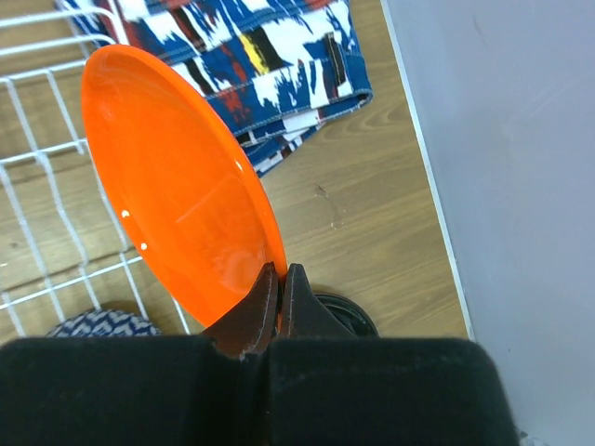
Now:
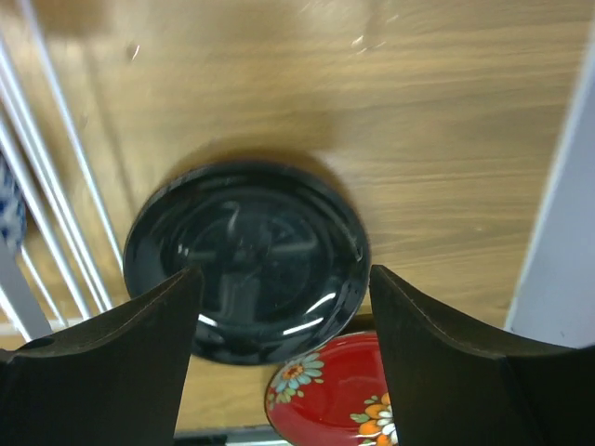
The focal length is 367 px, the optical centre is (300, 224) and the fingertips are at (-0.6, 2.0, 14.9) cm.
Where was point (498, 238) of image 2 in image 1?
[441, 300]
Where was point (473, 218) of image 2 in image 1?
[422, 293]
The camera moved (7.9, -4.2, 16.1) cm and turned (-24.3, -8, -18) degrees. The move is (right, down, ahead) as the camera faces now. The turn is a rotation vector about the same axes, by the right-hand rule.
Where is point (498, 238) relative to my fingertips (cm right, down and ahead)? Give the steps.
Match in image 1: (441, 300)
Lens distortion: small
Corrected for the turn = (441, 300) rotated by (24.3, 8, 18) degrees = (492, 195)
Disparity in y = 195 - 238 = -43 px
Pixels from centre = 195 - 224 = -29 px
Depth = (focal length * move down - pixels from centre * move ahead) / disparity = (367 * (-4.2) - (-29) * 16.1) / (-43) = (-1541.4 - (-466.9)) / (-43) = -1074.5 / (-43) = 25.0 cm
Right of the camera ~ 13.7 cm
Down from the camera ~ 0.9 cm
Offset = (right, down, depth) - fingertips = (13.7, 0.9, 25.0) - (-0.6, 2.0, 14.9) = (14.3, -1.1, 10.1) cm
Between the fingers? no
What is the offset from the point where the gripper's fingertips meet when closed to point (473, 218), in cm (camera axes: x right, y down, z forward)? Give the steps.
Match in image 1: (422, 293)
Lens distortion: small
Corrected for the turn = (422, 293) rotated by (24.3, 8, 18) degrees = (476, 182)
Disparity in y = 182 - 218 = -36 px
Pixels from centre = 182 - 224 = -42 px
Depth = (focal length * move down - pixels from centre * move ahead) / disparity = (367 * (-4.2) - (-42) * 16.1) / (-36) = (-1541.4 - (-676.2)) / (-36) = -865.2 / (-36) = 24.0 cm
Right of the camera ~ 11.5 cm
Down from the camera ~ -0.4 cm
Offset = (right, down, depth) - fingertips = (11.5, -0.4, 24.0) - (-0.6, 2.0, 14.9) = (12.1, -2.4, 9.1) cm
Between the fingers? no
